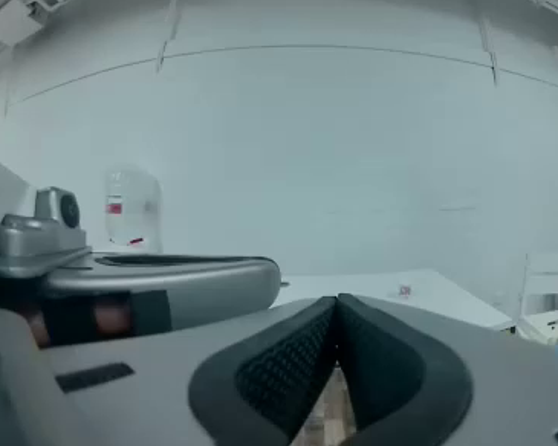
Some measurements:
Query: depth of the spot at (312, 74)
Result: 1.225 m.
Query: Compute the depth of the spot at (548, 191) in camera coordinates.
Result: Estimated at 1.008 m.
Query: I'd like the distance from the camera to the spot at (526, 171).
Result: Depth: 1.033 m.
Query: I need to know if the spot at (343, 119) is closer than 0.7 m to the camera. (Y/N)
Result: N
